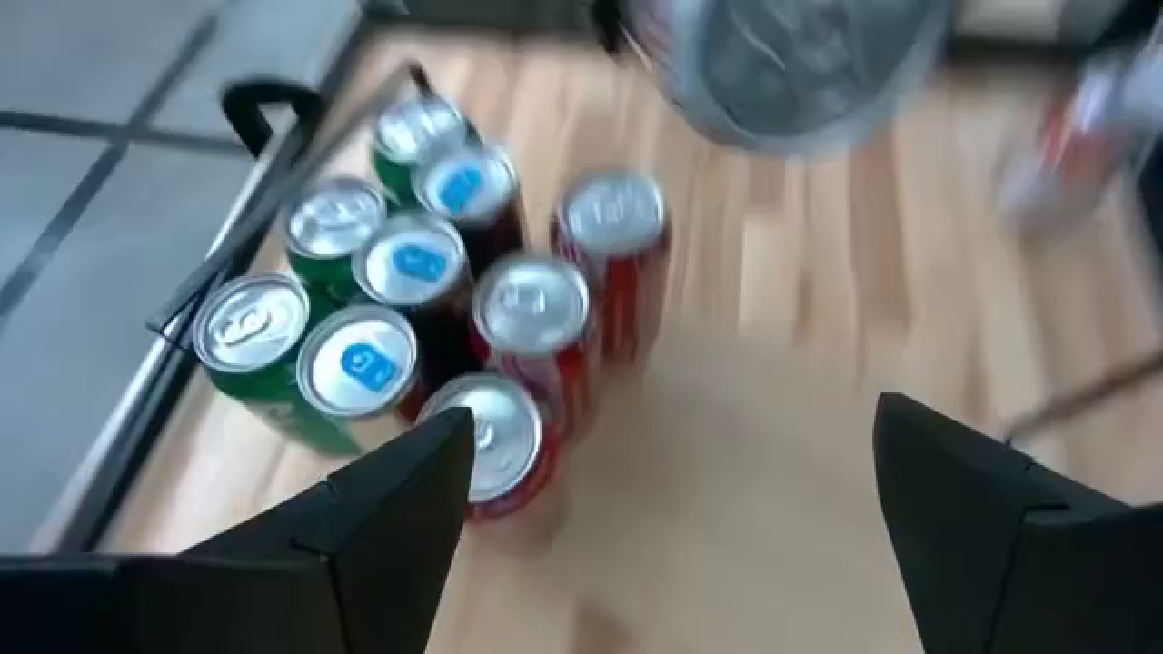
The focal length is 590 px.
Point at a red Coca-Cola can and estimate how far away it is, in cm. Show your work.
Location: (535, 327)
Edges: (475, 346), (598, 346)
Size in the image = 598 − 475 = 123 px
True size ≈ 5.8 cm
Distance from the camera = focal length × true size / size in the image = 590 × 5.8 / 123 = 27.8 cm
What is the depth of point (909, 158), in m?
0.53
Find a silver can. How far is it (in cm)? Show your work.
Location: (357, 371)
Edges: (325, 412), (410, 328)
Size in the image = √((410 − 325)² + (412 − 328)²) = 120 px
True size ≈ 4.9 cm
Distance from the camera = focal length × true size / size in the image = 590 × 4.9 / 120 = 24.1 cm
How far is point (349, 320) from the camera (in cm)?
26.1
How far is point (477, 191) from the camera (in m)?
0.29
